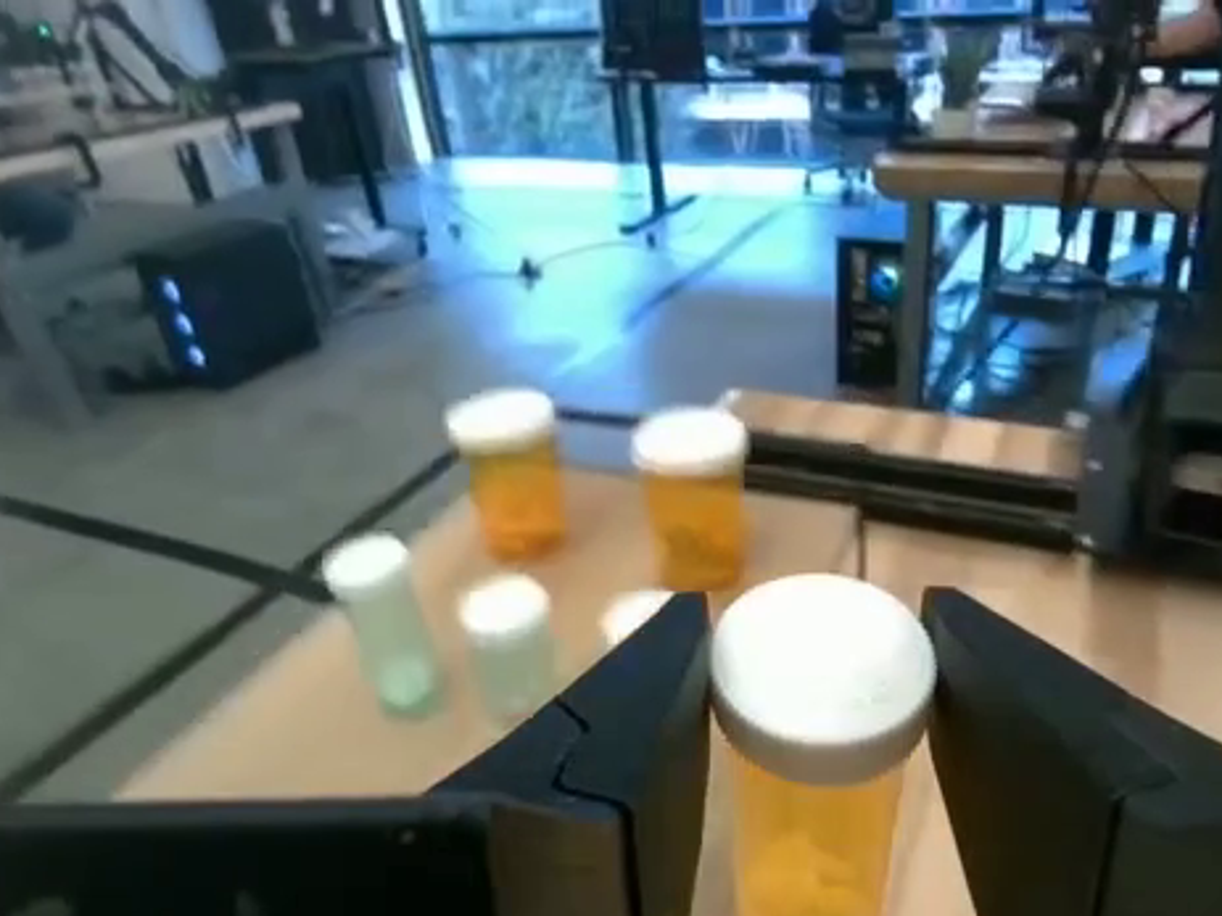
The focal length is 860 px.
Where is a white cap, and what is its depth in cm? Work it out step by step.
Location: (819, 642)
Endpoints: (822, 576), (822, 782)
Size in the image = 782 − 576 = 206 px
Real size ≈ 2.4 cm
Distance = focal length × real size / size in the image = 860 × 2.4 / 206 = 10.0 cm
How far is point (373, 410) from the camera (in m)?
2.694
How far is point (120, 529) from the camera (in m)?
2.165
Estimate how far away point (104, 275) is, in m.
2.770
